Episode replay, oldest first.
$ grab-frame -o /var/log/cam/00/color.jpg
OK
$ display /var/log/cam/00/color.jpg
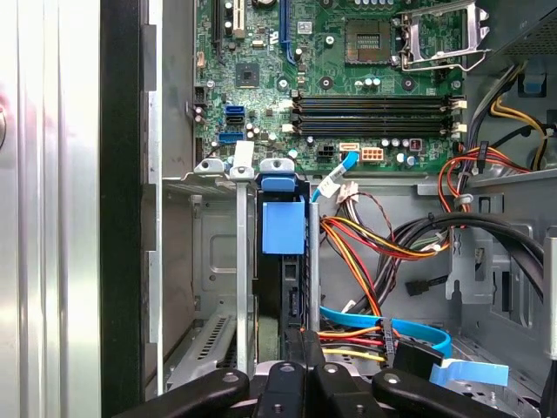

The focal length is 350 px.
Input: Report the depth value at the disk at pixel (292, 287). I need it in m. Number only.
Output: 0.182
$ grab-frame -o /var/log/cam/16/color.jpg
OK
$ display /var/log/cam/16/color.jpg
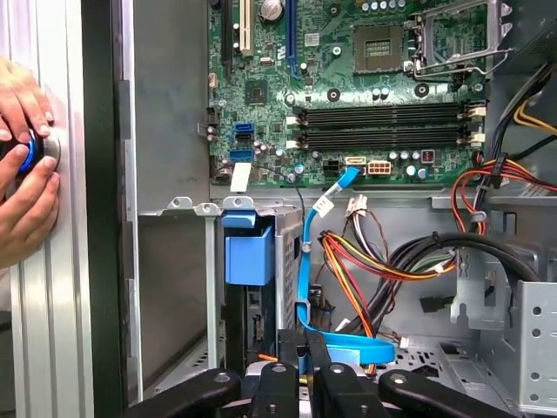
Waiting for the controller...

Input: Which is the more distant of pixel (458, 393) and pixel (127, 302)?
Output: pixel (127, 302)
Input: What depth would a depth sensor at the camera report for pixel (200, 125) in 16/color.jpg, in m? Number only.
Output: 0.323
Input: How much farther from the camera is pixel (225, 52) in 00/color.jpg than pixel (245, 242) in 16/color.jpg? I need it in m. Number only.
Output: 0.129
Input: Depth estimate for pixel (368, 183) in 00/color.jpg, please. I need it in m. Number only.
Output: 0.325
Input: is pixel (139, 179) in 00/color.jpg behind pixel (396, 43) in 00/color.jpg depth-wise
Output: nope
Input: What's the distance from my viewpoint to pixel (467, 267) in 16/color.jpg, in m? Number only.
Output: 0.257
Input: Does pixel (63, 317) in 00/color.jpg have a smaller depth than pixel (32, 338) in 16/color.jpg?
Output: yep
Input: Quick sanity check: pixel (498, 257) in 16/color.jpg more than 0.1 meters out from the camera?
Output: yep
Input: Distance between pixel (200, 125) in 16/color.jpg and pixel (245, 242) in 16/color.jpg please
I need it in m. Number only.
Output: 0.176
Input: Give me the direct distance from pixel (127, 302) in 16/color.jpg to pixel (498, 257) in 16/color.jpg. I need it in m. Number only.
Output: 0.230
